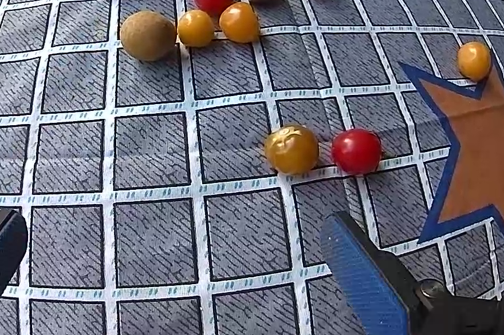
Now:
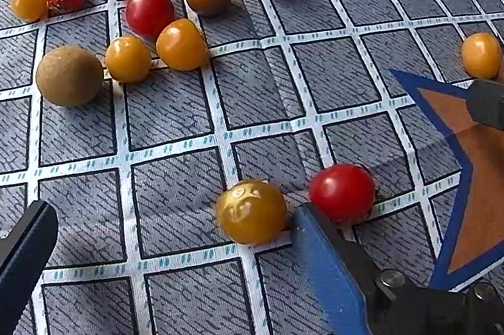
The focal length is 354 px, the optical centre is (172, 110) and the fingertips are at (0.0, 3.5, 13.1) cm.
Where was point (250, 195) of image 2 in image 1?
[294, 132]
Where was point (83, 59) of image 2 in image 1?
[163, 23]
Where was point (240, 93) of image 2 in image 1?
[282, 64]
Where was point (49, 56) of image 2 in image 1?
[136, 17]
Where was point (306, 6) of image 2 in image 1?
[335, 5]
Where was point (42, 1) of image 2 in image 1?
out of view
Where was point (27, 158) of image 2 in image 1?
[104, 99]
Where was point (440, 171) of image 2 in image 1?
[433, 144]
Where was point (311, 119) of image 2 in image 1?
[335, 90]
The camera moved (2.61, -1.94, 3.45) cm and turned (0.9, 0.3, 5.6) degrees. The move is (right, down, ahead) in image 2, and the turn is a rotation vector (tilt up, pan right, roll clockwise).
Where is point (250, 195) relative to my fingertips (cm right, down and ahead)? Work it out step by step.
Match in image 1: (294, 132)
Lens distortion: small
Corrected for the turn = (294, 132) rotated by (-0.9, -0.3, -5.6) degrees = (294, 126)
Parallax in y = 126 - 195 = -69 px
Pixels from centre = 126 - 110 = 16 px
Depth = (focal length * move down - pixels from centre * move ahead) / parallax = (354 * (-1.94) - 16 * 3.45) / (-69) = (-686.76 - 55.2) / (-69) = -741.96 / (-69) = 10.8 cm
Right of the camera: about 2.5 cm
Down from the camera: about 2.7 cm
From the fingertips = (right, down, depth) - fingertips = (2.5, 2.7, 10.8) - (0.0, 3.5, 13.1) = (2.5, -0.8, -2.3) cm
Between the fingers? maybe
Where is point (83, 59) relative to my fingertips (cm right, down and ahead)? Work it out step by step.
Match in image 1: (163, 23)
Lens distortion: small
Corrected for the turn = (163, 23) rotated by (-0.9, -0.3, -5.6) degrees = (153, 30)
Parallax in x = 153 - 83 = 70 px
Pixels from centre = 153 - 172 = -19 px
Depth = (focal length * move right - pixels from centre * move ahead) / parallax = (354 * 2.61 - (-19) * 3.45) / 70 = (923.94 - (-65.55)) / 70 = 989.49 / 70 = 14.1 cm
Right of the camera: about -3.7 cm
Down from the camera: about -2.1 cm
From the fingertips = (right, down, depth) - fingertips = (-3.7, -2.1, 14.1) - (0.0, 3.5, 13.1) = (-3.7, -5.6, 1.0) cm
Between the fingers? no
